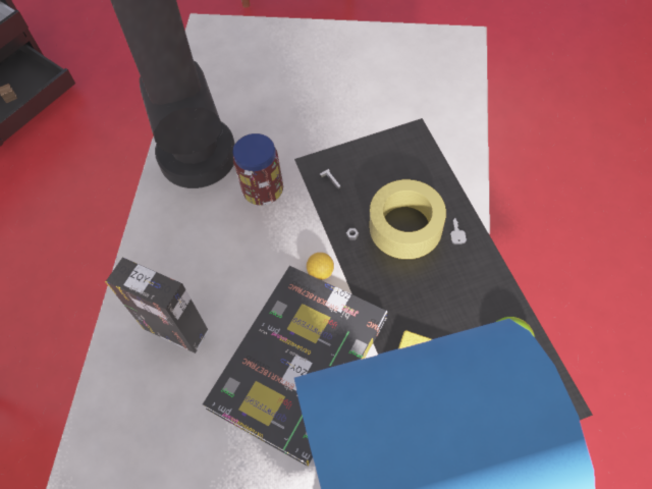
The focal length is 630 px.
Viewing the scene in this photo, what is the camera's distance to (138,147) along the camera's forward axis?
200.3 cm

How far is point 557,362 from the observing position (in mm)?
897

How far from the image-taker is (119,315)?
96.2 cm

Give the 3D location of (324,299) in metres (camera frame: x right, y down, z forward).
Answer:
(-0.002, 0.080, 0.932)

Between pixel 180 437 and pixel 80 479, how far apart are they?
0.139 meters

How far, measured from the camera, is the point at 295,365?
0.885 meters

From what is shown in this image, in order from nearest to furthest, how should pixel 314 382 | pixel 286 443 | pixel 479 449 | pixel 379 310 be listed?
pixel 479 449 < pixel 314 382 < pixel 286 443 < pixel 379 310

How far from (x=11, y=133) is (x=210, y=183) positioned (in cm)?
127.5

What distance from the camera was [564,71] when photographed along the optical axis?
81.86 inches

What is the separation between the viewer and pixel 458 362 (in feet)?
0.895

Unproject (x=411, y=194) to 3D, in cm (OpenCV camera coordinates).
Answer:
(13.4, -7.9, 99.9)

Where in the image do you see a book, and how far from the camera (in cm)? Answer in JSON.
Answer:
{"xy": [287, 349], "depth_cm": 89.6}

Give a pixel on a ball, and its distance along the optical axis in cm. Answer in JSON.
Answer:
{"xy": [320, 265], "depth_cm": 94.2}

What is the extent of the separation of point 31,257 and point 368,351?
1.292 metres

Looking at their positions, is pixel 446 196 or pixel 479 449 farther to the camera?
pixel 446 196

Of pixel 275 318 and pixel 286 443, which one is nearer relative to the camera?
pixel 286 443

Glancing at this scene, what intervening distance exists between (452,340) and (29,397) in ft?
5.255

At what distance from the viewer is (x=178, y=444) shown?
865 millimetres

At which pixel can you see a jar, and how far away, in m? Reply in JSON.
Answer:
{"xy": [258, 169], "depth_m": 0.958}

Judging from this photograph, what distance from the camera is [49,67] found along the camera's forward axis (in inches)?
84.42
